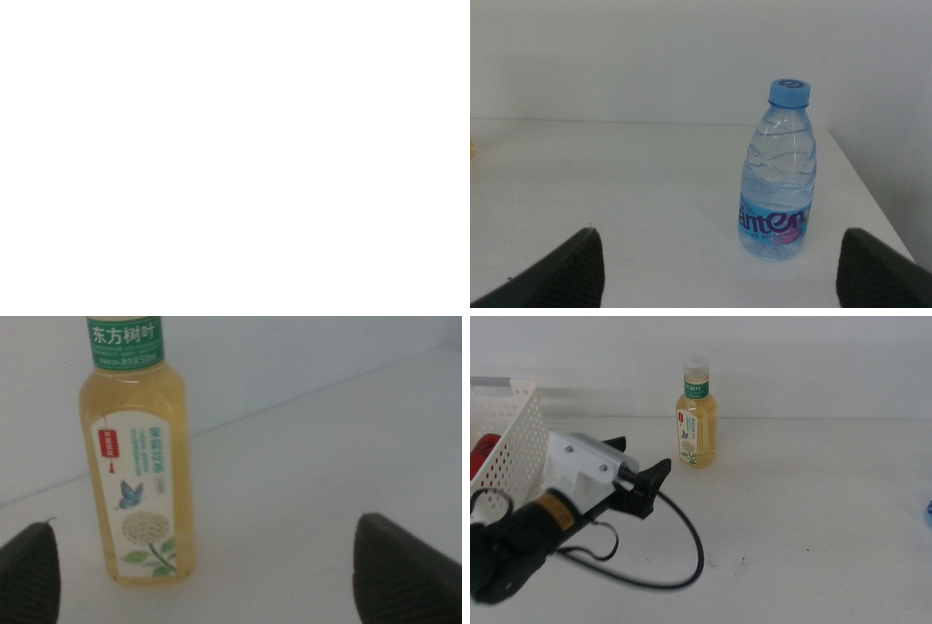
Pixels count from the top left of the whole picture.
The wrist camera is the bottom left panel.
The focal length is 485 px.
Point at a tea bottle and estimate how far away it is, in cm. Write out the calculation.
Location: (136, 425)
Edges: (81, 421), (185, 412)
Size in pixels = sqrt((185 - 81)^2 + (421 - 412)^2) = 104 px
Real size ≈ 5.8 cm
Distance from the camera = focal length * real size / size in pixels = 485 * 5.8 / 104 = 27.0 cm
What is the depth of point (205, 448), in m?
0.497
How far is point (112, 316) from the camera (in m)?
0.243
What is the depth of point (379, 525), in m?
0.108
